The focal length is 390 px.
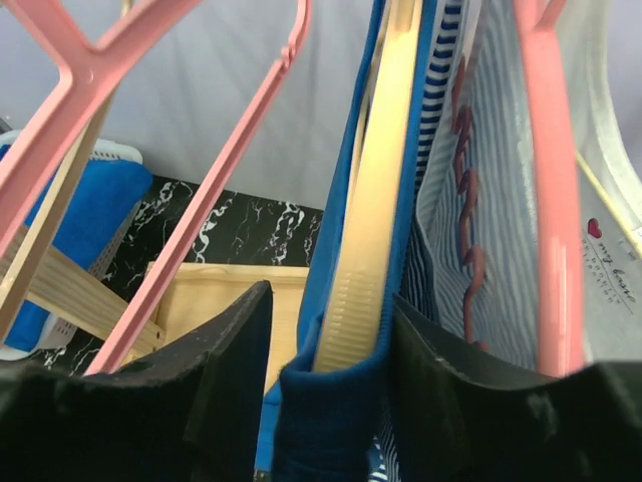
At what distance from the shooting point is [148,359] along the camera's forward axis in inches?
3.24

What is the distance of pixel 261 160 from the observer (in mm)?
613

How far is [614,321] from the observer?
0.247m

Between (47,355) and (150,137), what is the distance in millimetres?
367

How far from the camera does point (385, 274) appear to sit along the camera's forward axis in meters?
0.120

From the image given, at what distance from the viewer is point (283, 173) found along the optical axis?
2.062 ft

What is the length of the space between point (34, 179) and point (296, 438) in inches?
5.77

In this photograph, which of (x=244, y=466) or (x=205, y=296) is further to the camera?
(x=205, y=296)

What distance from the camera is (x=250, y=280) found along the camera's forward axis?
0.598m

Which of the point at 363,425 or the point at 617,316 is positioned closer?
the point at 363,425

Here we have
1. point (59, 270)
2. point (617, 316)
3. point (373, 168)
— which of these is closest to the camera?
point (373, 168)

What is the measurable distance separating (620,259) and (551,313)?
17.0cm

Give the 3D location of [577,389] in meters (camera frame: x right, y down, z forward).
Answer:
(0.023, 0.013, 0.036)

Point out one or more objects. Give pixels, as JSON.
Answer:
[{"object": "pink hanger", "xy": [203, 196]}]

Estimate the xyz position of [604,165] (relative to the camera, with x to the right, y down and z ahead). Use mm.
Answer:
(160, -46, 223)

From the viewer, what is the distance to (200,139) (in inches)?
23.80

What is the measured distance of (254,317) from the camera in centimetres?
11.8

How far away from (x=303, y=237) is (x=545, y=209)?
0.565m
